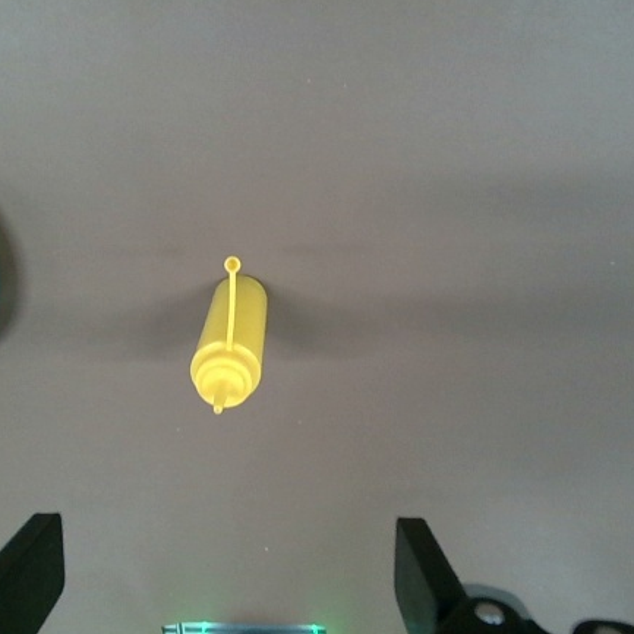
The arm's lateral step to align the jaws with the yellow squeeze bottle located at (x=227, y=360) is 1.5 centimeters left.
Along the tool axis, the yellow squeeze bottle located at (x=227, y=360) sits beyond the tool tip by 20.5 centimeters.
